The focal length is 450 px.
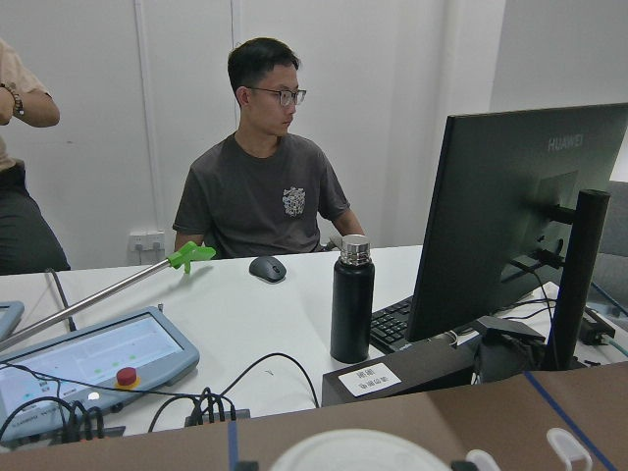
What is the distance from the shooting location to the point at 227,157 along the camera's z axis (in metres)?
1.382

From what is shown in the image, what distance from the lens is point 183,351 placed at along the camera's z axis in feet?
2.521

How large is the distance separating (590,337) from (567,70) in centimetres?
137.5

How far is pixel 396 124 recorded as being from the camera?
8.001 feet

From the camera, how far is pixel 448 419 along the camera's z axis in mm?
546

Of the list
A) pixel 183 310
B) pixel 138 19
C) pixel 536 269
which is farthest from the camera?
pixel 138 19

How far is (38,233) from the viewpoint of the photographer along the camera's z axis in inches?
52.16

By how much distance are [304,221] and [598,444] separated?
3.558 feet

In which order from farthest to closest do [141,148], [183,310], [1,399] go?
1. [141,148]
2. [183,310]
3. [1,399]

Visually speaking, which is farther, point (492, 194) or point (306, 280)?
point (306, 280)

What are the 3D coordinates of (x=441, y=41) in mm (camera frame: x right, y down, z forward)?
(565, -865, 2038)

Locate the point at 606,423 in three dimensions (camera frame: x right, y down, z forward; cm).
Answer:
(35.2, 22.9, 54.4)

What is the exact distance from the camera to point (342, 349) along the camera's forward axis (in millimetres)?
795

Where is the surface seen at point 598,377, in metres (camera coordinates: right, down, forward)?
(0.389, 0.197, 0.621)

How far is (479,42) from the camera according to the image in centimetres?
183.9

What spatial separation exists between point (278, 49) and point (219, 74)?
100.2 centimetres

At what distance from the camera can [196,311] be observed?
37.56 inches

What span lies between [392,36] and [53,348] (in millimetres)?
2130

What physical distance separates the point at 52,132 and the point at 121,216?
484 mm

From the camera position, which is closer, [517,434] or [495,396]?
[517,434]

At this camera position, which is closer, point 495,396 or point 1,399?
point 495,396

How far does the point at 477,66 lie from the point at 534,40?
22.1 cm

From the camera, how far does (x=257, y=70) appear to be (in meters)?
1.253
